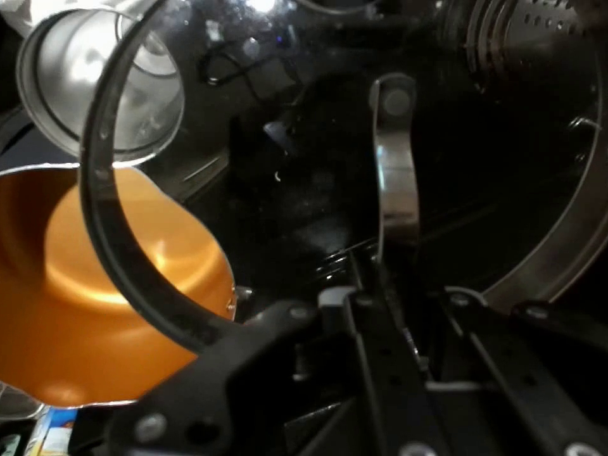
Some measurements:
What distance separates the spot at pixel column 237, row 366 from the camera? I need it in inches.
3.9 inches
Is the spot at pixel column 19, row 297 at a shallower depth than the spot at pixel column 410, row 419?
no
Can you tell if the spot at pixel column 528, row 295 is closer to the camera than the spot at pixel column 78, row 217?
yes
